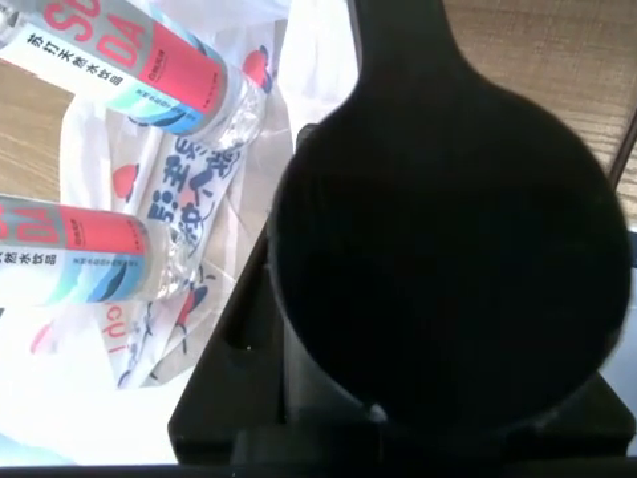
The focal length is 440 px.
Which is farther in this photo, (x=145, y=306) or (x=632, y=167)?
(x=145, y=306)

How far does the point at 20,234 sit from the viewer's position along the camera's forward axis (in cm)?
20.6

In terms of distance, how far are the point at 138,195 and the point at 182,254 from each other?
7.2 centimetres

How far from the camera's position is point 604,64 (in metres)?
0.21

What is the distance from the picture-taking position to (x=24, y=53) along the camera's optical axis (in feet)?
0.59

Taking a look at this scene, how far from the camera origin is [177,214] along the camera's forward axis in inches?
12.90

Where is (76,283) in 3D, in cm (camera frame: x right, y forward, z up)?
(-13.0, 23.6, -2.4)

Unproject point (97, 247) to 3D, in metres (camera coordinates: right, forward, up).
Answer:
(-0.122, 0.242, -0.005)

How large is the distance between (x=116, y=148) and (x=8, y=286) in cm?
17.0

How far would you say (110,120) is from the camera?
0.34 meters

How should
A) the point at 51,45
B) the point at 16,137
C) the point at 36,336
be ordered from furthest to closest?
the point at 16,137
the point at 36,336
the point at 51,45

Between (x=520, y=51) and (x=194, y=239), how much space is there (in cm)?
24.1

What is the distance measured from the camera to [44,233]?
8.55 inches

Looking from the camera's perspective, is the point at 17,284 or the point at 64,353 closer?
the point at 17,284

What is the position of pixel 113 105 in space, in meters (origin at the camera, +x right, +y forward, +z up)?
(-0.106, 0.226, 0.069)

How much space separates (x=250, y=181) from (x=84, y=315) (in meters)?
0.16

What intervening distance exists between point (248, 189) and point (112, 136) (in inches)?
5.13

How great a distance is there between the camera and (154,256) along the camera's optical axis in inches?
11.00

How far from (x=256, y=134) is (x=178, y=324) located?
0.15m

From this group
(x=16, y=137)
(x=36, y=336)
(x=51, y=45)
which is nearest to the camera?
(x=51, y=45)

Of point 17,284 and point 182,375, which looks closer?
point 17,284

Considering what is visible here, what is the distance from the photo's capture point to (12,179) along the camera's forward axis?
0.42 m

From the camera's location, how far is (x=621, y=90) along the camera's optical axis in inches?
8.21
